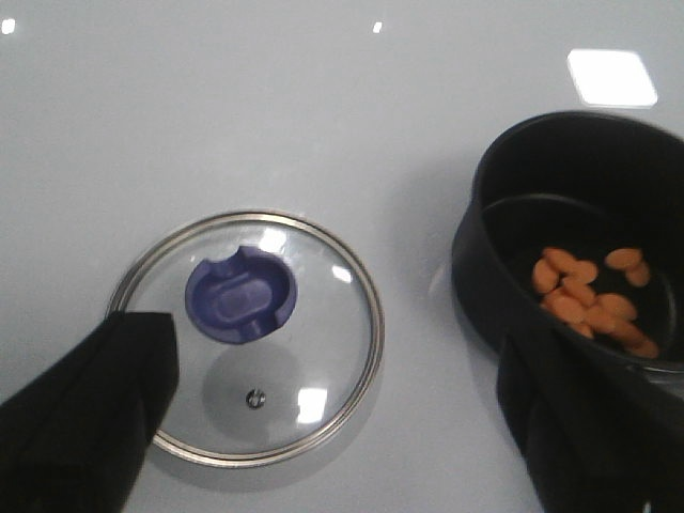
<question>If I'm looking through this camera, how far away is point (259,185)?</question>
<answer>0.399 m</answer>
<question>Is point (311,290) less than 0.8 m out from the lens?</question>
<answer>yes</answer>
